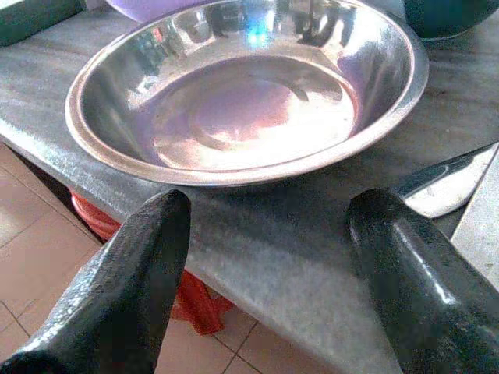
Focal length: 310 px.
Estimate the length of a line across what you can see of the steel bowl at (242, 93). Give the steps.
True size ≈ 13.4 cm
Endpoints: (69, 93), (421, 93)
Size in the image = 421 − 69 = 352 px
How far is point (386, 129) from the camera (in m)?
0.084
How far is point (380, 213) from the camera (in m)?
0.088
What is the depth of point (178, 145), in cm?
14.7
